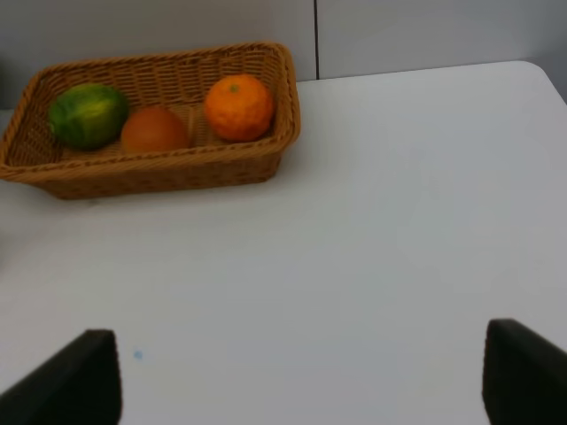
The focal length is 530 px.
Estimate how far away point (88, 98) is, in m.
0.57
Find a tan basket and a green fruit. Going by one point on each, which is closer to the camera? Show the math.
Tan basket: at (175, 80), depth ≈ 65.7 cm
Green fruit: at (89, 114), depth ≈ 57.0 cm
Compare the depths: 57.0 < 65.7
Answer: green fruit
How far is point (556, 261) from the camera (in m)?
0.47
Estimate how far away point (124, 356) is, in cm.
43.7
